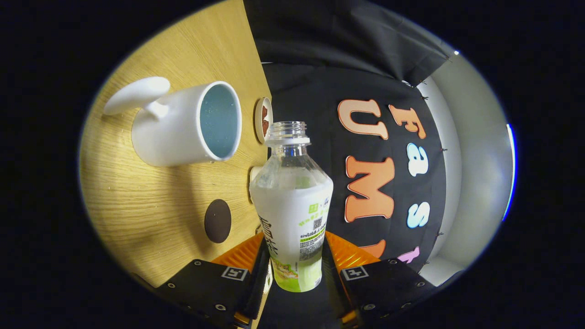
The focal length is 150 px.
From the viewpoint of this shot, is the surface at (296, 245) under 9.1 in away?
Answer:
yes
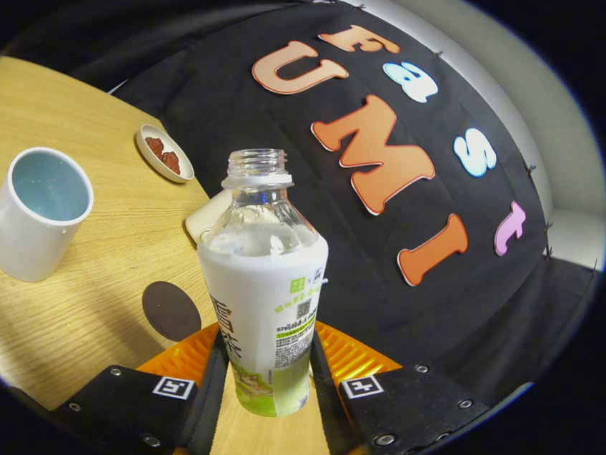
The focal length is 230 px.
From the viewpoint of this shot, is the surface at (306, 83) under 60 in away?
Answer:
yes
